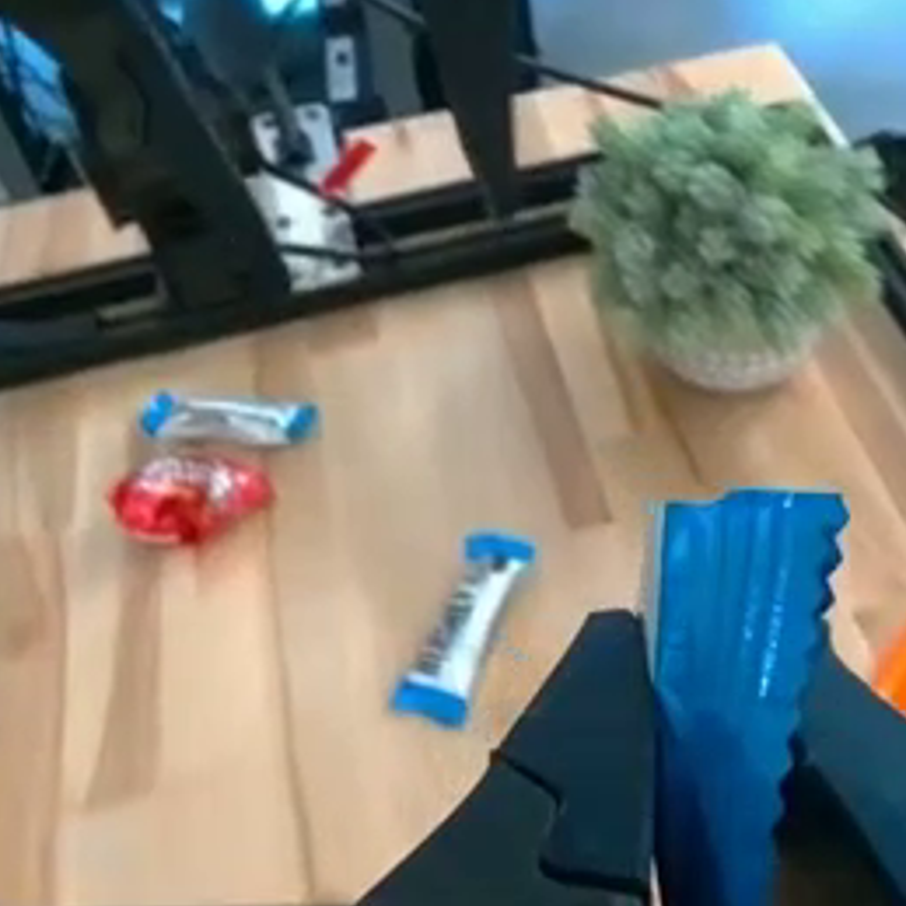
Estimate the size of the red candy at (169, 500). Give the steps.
Real size: about 7.2 cm
Edge pixels: (113, 500), (267, 500)
Size in pixels = 267 - 113 = 154 px
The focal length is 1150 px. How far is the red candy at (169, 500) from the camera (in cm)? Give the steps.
Distance from the camera = focal length * real size / size in pixels = 1150 * 7.2 / 154 = 53.8 cm
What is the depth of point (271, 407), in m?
0.602
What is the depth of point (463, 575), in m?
0.537
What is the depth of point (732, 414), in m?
0.592
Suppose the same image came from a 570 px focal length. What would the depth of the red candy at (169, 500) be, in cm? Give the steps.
Distance from the camera = focal length * real size / size in pixels = 570 * 7.2 / 154 = 26.6 cm
